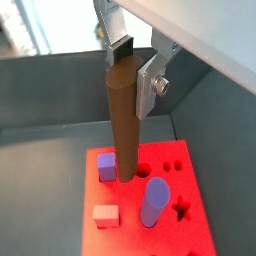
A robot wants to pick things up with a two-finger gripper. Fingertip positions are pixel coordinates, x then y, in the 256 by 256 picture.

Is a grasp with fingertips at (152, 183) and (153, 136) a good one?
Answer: No

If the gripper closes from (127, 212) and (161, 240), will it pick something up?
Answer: No

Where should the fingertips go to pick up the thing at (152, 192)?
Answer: [[138, 188], [170, 214]]

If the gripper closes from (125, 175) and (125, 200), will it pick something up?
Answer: No

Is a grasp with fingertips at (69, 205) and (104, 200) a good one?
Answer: No

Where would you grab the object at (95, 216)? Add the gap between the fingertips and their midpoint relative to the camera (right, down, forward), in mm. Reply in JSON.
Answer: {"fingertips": [[106, 233], [108, 203]], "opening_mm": 38, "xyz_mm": [-31, 118, 272]}

